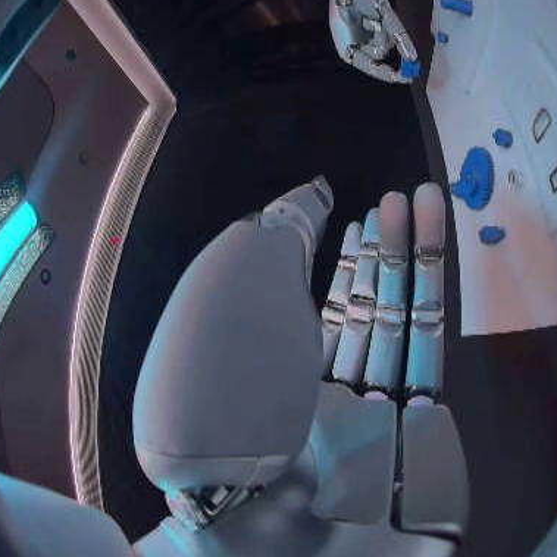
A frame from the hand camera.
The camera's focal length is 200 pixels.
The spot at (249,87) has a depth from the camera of 105.5 centimetres.
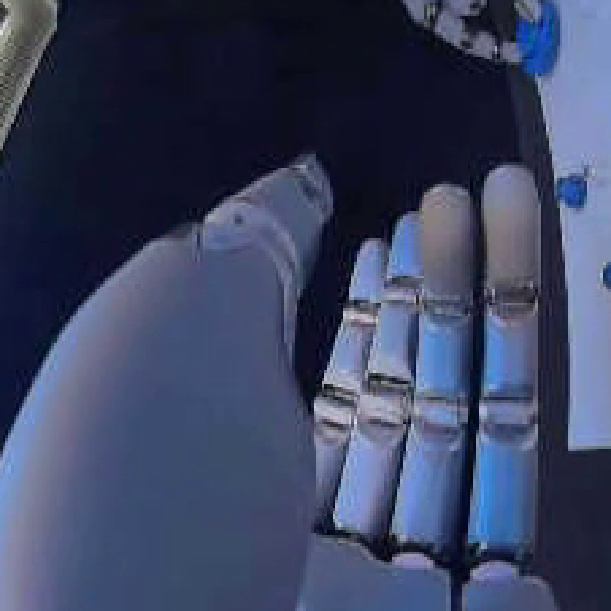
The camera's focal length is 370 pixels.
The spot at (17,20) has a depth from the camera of 116.8 centimetres.
